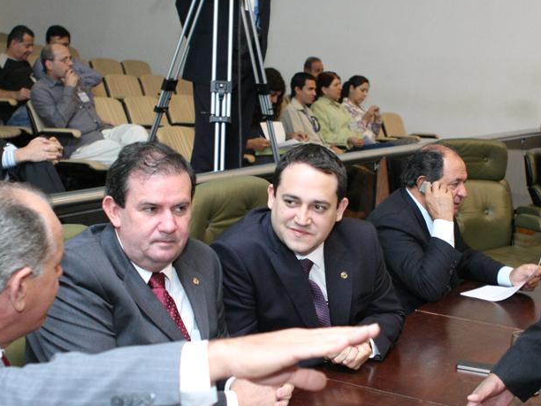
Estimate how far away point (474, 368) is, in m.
1.971
